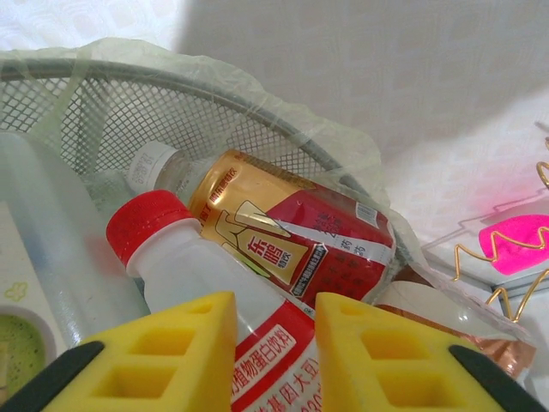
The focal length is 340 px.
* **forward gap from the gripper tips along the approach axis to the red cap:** 3.6 centimeters.
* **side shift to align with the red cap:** 6.0 centimeters to the left.
